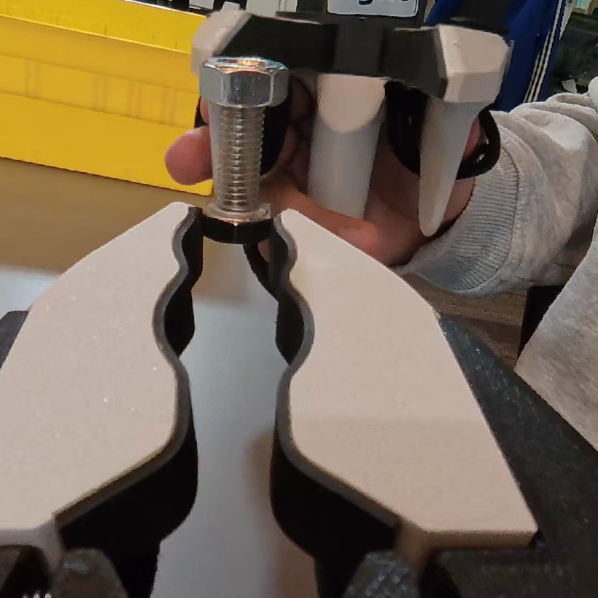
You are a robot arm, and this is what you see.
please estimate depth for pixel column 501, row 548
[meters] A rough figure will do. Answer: ~0.07m
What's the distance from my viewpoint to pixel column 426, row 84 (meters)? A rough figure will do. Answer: ~0.15m
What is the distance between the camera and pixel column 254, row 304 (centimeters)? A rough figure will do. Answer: ~33cm
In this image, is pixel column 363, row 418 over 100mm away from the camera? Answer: no
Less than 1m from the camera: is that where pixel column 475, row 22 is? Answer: no
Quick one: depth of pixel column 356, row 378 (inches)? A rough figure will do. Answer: ~3in
